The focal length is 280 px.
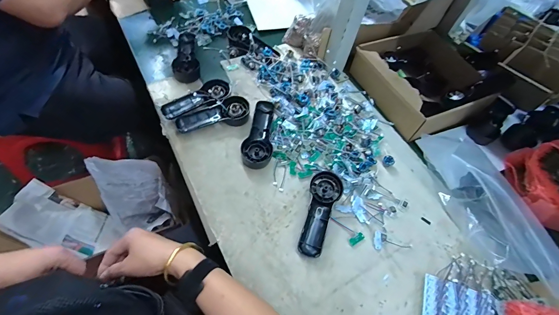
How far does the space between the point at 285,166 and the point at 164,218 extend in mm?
564

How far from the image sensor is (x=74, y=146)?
90.7 cm

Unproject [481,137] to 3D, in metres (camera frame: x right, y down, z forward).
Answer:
(0.450, -0.044, 0.632)

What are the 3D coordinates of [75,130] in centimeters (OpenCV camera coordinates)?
(-62.5, -8.3, 87.4)

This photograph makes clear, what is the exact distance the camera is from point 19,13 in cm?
56.4

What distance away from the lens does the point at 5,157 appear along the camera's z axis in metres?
0.90

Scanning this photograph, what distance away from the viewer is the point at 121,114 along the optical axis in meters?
0.95

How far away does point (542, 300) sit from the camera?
1.499 feet

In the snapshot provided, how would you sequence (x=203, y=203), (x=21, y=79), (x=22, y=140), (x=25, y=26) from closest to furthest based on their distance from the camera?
(x=203, y=203)
(x=25, y=26)
(x=21, y=79)
(x=22, y=140)

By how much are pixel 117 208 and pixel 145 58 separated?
1.833 feet

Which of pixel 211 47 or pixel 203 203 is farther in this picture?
pixel 211 47

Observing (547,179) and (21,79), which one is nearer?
(547,179)

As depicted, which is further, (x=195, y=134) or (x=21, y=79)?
(x=21, y=79)

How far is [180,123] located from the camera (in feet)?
1.84

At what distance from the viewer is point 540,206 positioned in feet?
1.68

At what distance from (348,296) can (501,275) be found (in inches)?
10.69

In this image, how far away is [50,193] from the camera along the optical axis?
0.86m

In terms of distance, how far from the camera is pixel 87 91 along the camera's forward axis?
833 millimetres

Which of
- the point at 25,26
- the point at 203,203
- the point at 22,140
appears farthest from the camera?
the point at 22,140

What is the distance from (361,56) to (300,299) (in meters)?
0.54

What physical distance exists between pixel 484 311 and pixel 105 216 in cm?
108.7

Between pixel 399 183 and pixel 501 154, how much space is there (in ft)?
0.86

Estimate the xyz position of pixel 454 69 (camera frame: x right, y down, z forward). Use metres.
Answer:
(0.435, -0.218, 0.708)
